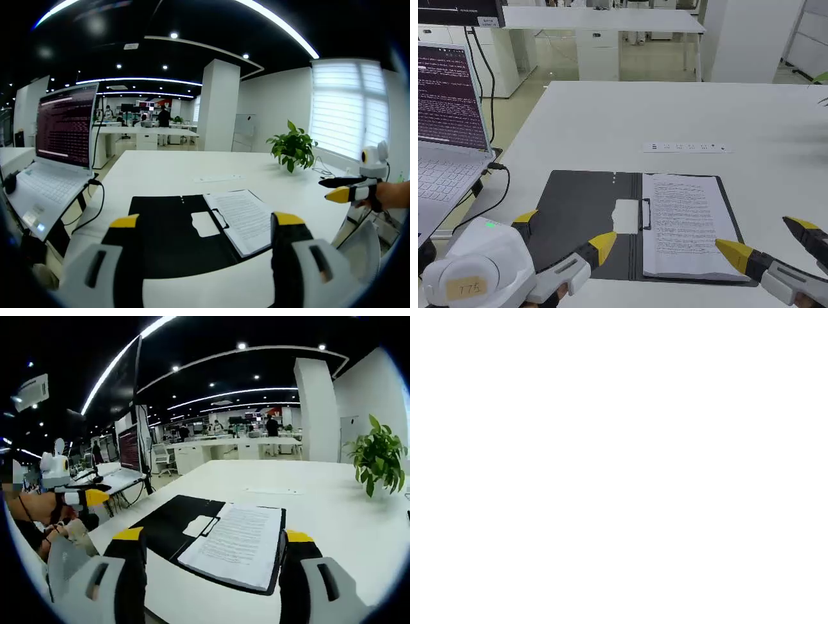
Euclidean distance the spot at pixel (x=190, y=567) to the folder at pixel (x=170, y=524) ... 20 centimeters
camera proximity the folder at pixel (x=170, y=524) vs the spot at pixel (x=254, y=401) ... The folder at pixel (x=170, y=524)
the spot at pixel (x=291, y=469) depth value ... 78 centimeters
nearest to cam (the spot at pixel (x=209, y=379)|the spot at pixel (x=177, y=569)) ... The spot at pixel (x=177, y=569)
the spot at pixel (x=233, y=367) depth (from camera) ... 297 centimeters
